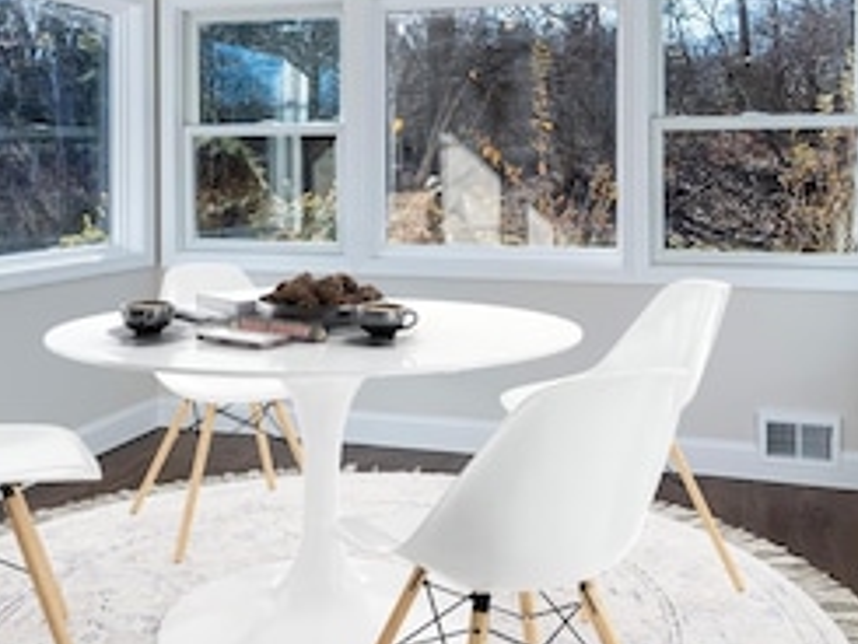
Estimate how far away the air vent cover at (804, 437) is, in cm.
360.5
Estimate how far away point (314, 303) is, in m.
2.215
